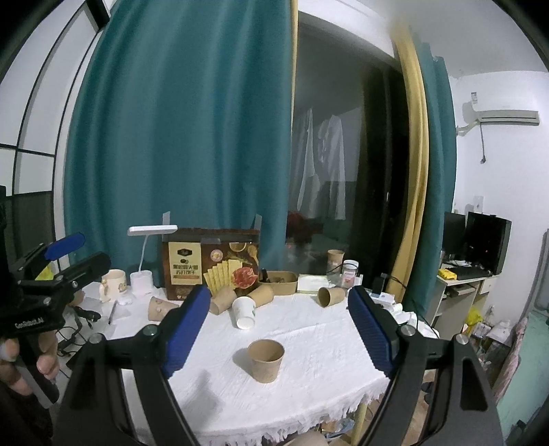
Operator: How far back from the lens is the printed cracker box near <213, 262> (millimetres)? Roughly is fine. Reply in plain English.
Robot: About 685mm.
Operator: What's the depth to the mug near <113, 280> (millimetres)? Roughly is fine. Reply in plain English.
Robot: The camera is 553mm from the mug near <113, 280>.
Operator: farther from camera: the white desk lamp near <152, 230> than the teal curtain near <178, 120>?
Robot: no
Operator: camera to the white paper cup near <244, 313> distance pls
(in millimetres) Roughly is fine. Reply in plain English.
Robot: That's 568mm.
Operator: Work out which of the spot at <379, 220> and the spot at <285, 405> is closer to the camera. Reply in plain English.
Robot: That's the spot at <285, 405>.
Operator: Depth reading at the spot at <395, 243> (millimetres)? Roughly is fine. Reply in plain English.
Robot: Around 1161mm.
